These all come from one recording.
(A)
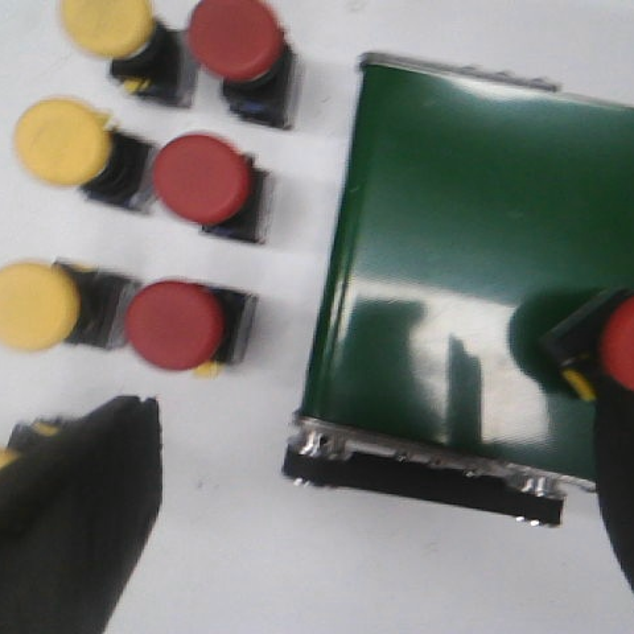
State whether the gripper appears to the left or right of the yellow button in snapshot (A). right
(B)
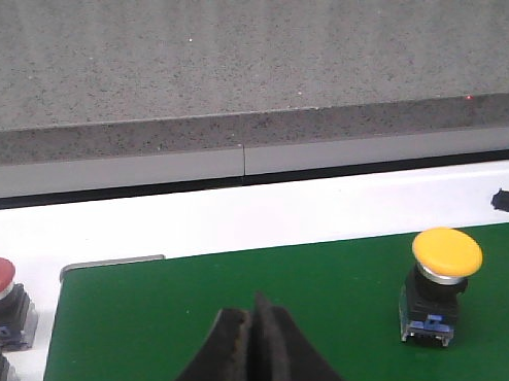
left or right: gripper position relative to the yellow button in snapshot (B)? left
